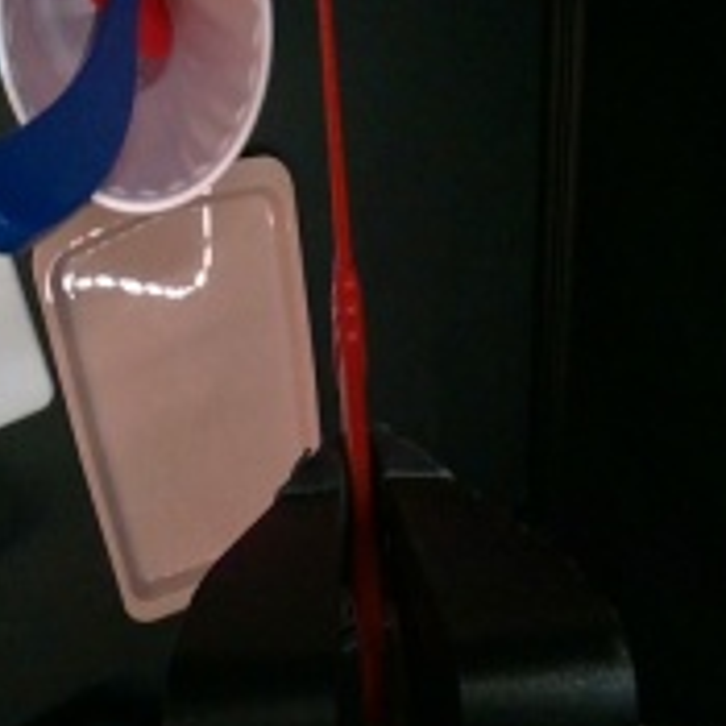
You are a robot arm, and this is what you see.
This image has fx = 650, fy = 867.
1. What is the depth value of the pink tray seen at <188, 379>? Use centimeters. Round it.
Around 42 cm
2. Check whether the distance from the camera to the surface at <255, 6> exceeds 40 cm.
No
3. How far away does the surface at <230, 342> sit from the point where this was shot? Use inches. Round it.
Around 17 in
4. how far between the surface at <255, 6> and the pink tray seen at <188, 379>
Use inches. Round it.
Around 8 in
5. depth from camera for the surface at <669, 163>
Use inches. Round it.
Around 17 in
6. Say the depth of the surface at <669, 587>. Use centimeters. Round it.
Around 50 cm
